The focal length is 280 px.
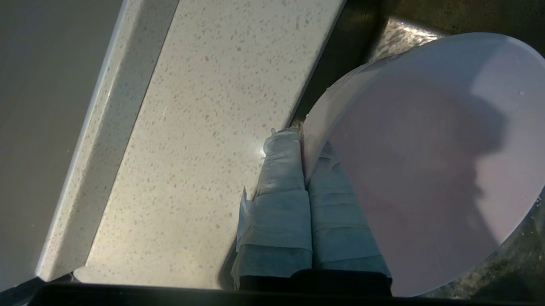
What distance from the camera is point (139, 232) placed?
30.0 cm

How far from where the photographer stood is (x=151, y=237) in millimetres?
296

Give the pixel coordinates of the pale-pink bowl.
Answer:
(426,162)

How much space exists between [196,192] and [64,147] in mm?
127

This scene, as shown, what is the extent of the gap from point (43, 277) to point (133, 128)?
181 mm

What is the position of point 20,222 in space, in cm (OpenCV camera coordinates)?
(-23.6, 6.5, 25.4)

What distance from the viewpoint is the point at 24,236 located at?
26.2 centimetres

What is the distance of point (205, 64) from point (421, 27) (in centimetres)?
34.0

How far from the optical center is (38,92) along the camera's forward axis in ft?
0.719

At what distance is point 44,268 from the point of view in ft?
0.931

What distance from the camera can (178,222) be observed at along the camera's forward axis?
287mm

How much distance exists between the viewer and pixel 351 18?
28.0 centimetres

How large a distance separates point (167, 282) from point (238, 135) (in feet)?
0.581

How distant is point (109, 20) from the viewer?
9.33 inches

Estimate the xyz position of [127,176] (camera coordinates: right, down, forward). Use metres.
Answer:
(-0.159, 0.025, 0.300)

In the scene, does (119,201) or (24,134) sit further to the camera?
(119,201)
